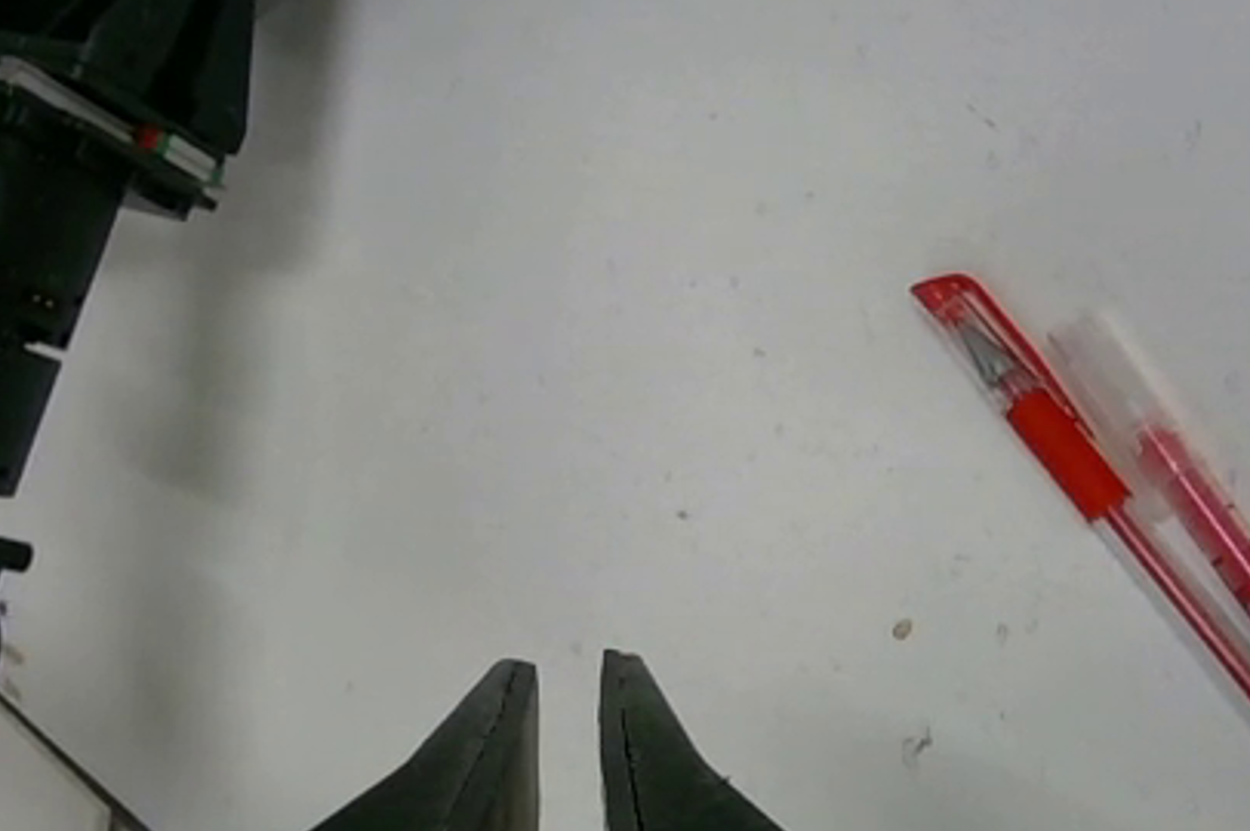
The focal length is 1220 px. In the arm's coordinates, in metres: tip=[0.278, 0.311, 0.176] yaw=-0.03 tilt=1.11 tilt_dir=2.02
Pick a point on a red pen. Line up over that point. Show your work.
Red pen: pixel (1026, 395)
Where the gripper would land: (1067, 635)
Gap right in the picture ≈ -0.003 m
Gap up in the picture ≈ 0.051 m
Picture right, in the arm's axes = (cos(yaw), sin(yaw)) = (cos(-0.03), sin(-0.03)) = (1.000, -0.030)
Picture up, in the arm's axes = (-sin(yaw), cos(yaw)) = (0.030, 1.000)
Move = gap right × picture right + gap up × picture up = -0.003 × (1.000, -0.030) + 0.051 × (0.030, 1.000) = (-0.001, 0.051) m
Target = tip + move = (0.278, 0.311) + (-0.001, 0.051) = (0.277, 0.362) m
Length of the move = √((-0.001)² + 0.051²) = 0.051 m
Lined up before moving (within 0.02 m)? 0.051 ≥ 0.02, so no
